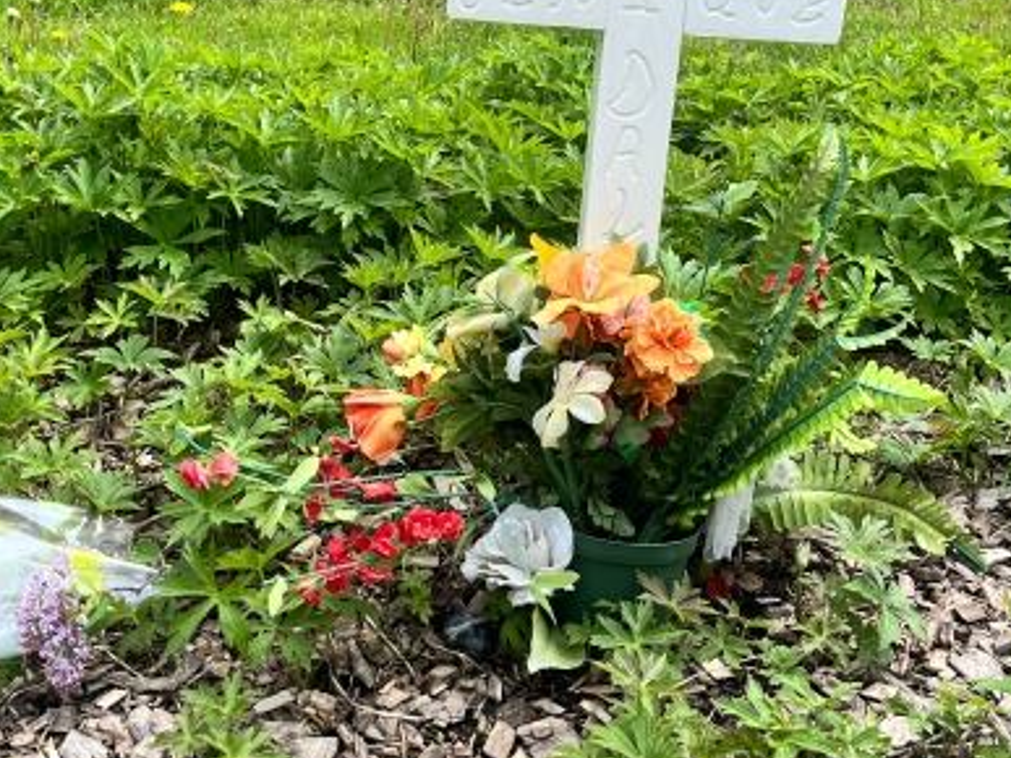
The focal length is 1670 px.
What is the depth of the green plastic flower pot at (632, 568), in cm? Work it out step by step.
Opposite edges: (571, 566), (688, 570)
True span ≈ 17.7 cm
Apparent span = √((688 - 571)² + (570 - 566)²) = 117 px
Distance from the camera = focal length × true span / apparent span = 1670 × 17.7 / 117 = 252.6 cm
